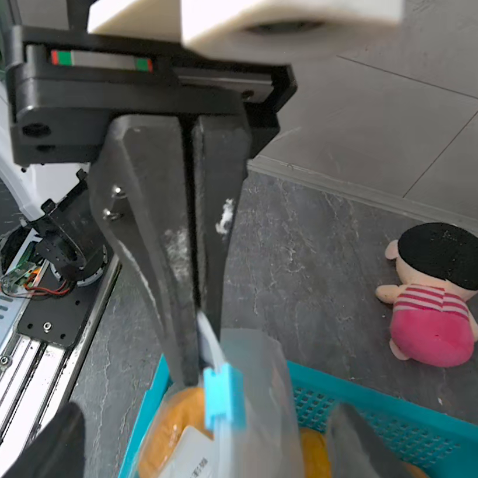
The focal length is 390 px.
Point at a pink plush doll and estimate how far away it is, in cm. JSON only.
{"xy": [441, 257], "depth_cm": 51.3}
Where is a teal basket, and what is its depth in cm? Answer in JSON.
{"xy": [468, 459], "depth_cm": 37.8}
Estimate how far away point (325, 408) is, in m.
0.391
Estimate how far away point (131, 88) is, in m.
0.125
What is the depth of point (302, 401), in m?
0.392
